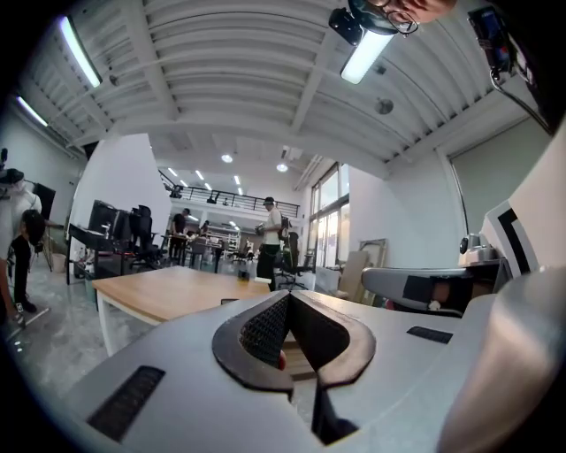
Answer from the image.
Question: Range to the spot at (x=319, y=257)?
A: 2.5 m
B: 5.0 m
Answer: B

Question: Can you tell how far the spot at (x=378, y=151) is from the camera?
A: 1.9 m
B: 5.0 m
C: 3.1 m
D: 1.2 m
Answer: A

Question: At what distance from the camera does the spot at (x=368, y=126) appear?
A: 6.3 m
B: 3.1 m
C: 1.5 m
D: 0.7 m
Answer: C

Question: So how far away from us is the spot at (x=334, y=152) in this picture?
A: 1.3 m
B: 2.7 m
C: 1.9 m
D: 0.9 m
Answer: C

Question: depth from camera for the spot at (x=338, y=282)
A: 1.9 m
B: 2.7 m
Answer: B

